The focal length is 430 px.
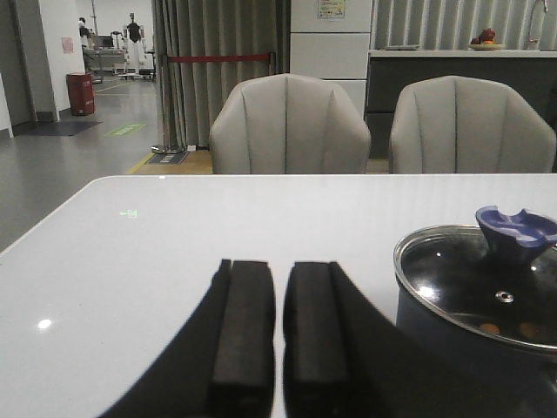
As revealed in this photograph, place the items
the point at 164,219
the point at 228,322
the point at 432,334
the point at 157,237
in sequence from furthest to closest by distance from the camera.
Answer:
the point at 164,219
the point at 157,237
the point at 432,334
the point at 228,322

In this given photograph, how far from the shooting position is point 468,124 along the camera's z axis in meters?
1.272

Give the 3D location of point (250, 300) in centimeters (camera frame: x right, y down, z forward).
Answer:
(-0.6, 2.5, 9.5)

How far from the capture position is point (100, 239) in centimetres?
60.4

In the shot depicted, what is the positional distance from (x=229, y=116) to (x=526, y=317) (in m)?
1.008

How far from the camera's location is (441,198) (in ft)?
2.505

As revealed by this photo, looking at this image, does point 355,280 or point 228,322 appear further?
point 355,280

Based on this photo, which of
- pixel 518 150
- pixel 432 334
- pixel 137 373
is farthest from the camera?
pixel 518 150

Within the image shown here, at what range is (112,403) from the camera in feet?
1.080

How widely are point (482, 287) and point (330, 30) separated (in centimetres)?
269.2

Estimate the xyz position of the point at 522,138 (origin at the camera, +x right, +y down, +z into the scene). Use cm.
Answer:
(68.4, -14.5, 121.0)

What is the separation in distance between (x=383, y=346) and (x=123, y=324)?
1.310ft

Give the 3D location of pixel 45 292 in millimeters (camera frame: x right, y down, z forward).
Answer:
(-259, 113, 477)

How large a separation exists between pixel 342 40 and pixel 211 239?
2.461m

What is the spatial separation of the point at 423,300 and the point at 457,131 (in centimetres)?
109.5

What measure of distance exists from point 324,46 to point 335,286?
287.7 cm

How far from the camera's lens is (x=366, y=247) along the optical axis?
1.919ft

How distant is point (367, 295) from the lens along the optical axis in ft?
1.562

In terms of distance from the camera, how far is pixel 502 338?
0.272 meters

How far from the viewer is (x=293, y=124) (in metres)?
1.285

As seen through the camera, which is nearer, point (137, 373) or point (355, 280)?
point (137, 373)

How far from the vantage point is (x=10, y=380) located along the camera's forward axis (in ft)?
1.157

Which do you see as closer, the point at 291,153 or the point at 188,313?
the point at 188,313
